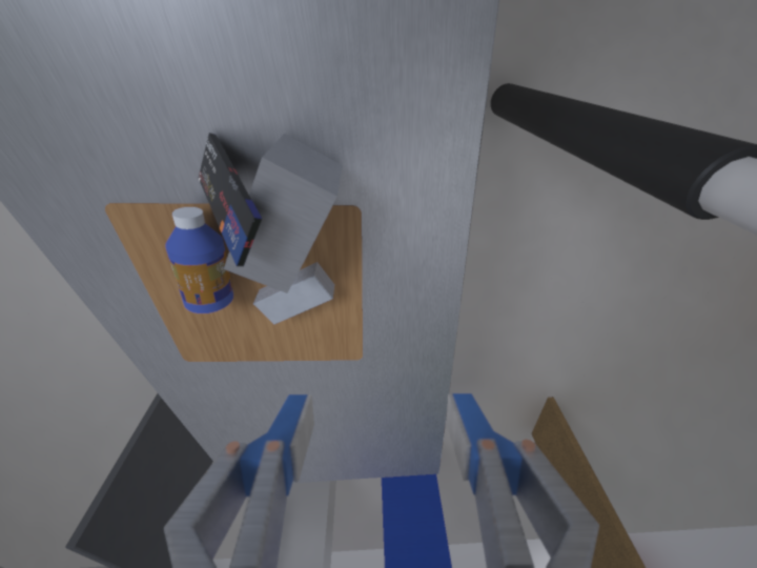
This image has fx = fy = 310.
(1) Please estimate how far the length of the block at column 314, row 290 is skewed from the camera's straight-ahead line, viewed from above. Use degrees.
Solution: 65
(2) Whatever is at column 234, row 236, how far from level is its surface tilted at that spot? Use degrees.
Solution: 56
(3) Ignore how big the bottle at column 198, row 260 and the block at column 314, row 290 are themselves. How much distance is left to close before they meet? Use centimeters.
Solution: 2.8
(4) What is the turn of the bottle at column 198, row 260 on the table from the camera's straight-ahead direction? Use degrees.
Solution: 10
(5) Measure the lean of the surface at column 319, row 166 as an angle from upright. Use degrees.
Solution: 0
